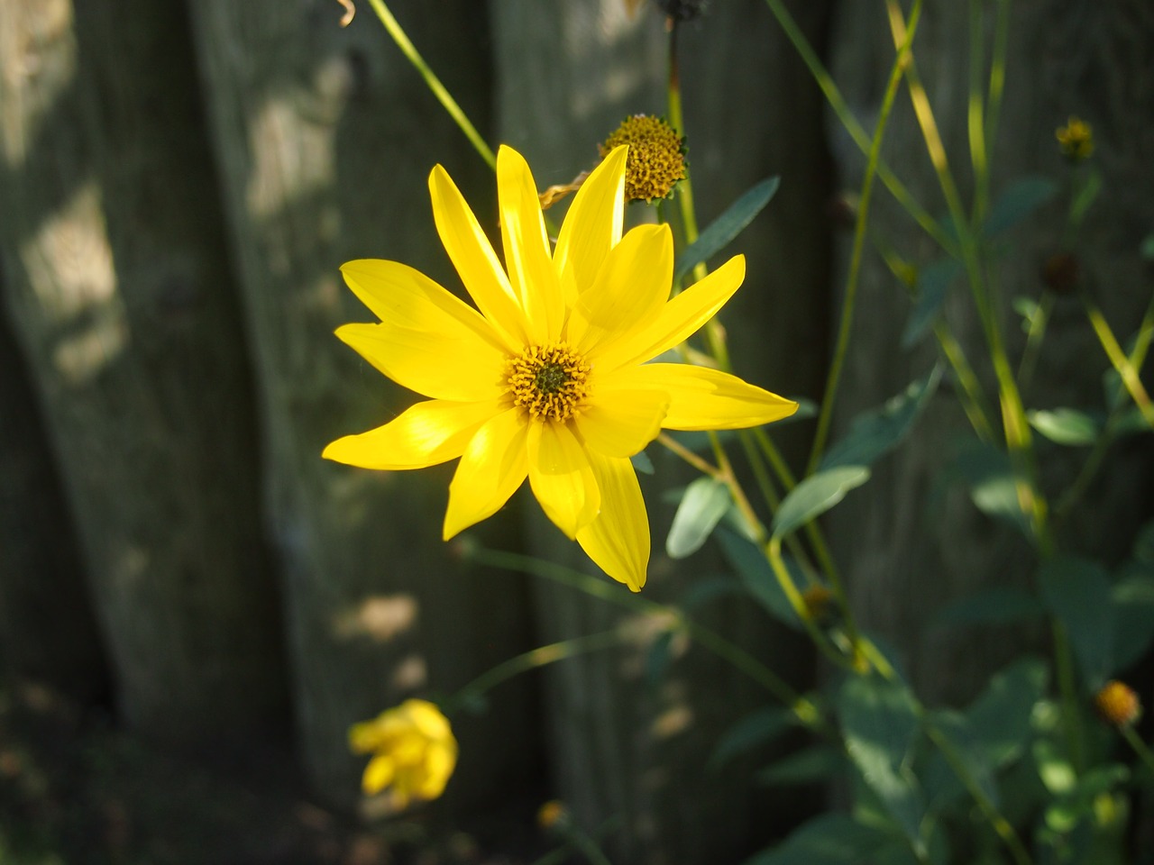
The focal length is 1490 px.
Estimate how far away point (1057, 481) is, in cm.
39.4
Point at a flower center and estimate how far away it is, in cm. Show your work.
Location: (548, 381)
Endpoints: (508, 370), (588, 391)
Size in the image = √((588 - 508)² + (391 - 370)²) = 83 px
True size ≈ 1.3 cm
Distance = focal length × true size / size in the image = 1490 × 1.3 / 83 = 23.3 cm
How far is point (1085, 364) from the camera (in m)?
0.385
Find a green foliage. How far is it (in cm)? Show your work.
Location: (726, 226)
Endpoints: (673, 277), (780, 177)
Size in the image = √((780 - 673)² + (277 - 177)²) = 146 px
True size ≈ 2.3 cm
Distance = focal length × true size / size in the image = 1490 × 2.3 / 146 = 23.5 cm
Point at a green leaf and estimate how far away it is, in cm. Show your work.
Location: (884, 745)
Endpoints: (862, 676), (915, 845)
Size in the image = √((915 - 862)² + (845 - 676)²) = 177 px
True size ≈ 3.4 cm
Distance = focal length × true size / size in the image = 1490 × 3.4 / 177 = 28.6 cm
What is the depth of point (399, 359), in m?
0.224
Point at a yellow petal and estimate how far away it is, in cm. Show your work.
Location: (527, 248)
Endpoints: (507, 147), (548, 341)
Size in the image = √((548 - 507)² + (341 - 147)²) = 198 px
True size ≈ 3.0 cm
Distance = focal length × true size / size in the image = 1490 × 3.0 / 198 = 22.6 cm
